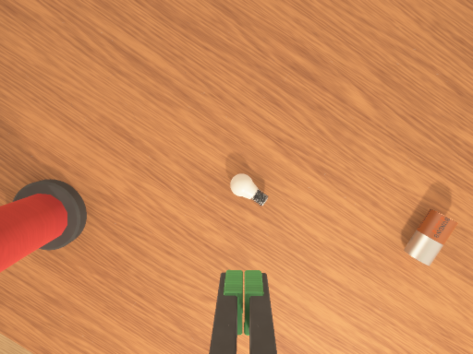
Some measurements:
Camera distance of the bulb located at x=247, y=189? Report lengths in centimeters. ~40.9 centimeters
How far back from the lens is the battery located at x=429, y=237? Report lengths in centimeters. ~40.4 centimeters
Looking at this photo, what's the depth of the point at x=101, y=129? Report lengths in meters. ~0.431 meters
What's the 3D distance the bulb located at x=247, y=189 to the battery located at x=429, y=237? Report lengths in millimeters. ~222 millimeters
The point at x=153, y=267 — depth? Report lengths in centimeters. ~45.6 centimeters
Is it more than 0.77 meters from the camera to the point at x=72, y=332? nope
